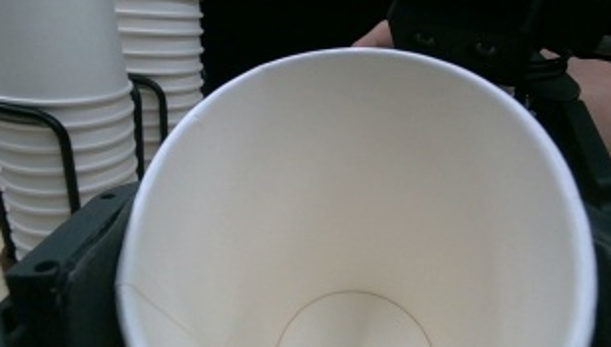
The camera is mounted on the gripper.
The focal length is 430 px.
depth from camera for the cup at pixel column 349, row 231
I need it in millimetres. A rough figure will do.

~129 millimeters

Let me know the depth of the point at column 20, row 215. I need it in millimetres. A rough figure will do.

~261 millimeters

